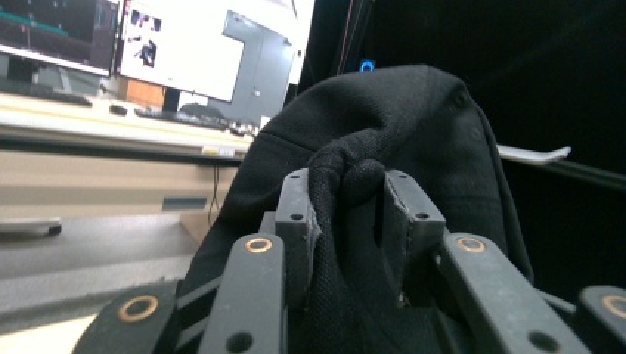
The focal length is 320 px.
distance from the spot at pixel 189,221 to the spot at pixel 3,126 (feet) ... 4
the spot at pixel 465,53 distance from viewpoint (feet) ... 4
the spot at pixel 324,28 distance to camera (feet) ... 5
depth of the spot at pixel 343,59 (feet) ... 5
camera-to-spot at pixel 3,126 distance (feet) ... 3
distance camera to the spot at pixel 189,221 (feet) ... 7
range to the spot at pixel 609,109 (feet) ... 3
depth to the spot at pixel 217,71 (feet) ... 6
